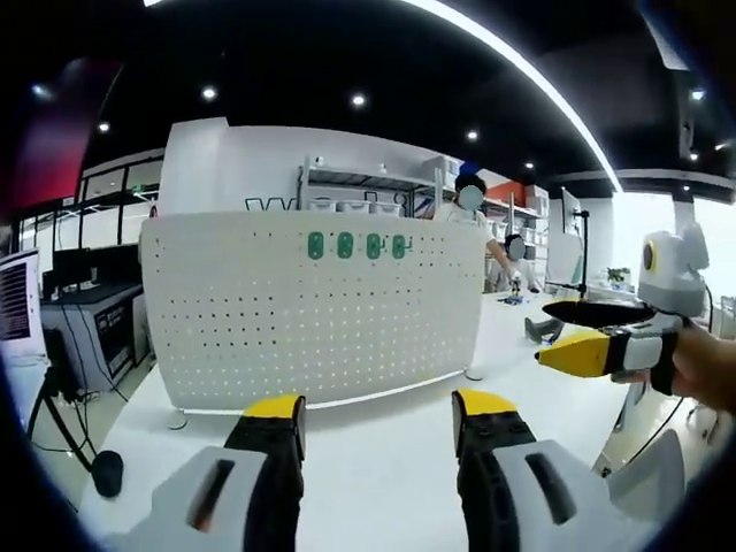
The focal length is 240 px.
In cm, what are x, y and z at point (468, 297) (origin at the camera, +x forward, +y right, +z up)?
(54.6, 22.3, -3.7)

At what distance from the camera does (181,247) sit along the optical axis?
0.298 metres

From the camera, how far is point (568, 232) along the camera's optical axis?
1.481 m

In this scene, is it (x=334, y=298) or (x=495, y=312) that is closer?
(x=334, y=298)

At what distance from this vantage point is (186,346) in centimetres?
31.9

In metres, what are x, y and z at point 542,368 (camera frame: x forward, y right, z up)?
(0.550, 0.487, -0.252)

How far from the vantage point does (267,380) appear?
1.269 ft

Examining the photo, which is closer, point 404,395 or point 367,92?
point 404,395

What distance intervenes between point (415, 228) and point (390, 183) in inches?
96.49

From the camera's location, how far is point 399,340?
0.484 metres

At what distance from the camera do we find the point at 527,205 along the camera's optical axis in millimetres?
4043

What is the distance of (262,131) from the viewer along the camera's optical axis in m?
2.268

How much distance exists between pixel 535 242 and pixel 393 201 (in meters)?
2.747

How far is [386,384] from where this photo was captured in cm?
49.1

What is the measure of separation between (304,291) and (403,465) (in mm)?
324

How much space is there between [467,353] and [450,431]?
0.256 metres

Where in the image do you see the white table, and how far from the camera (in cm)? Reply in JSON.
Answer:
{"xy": [380, 460], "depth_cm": 30.2}

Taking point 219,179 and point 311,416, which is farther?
point 219,179
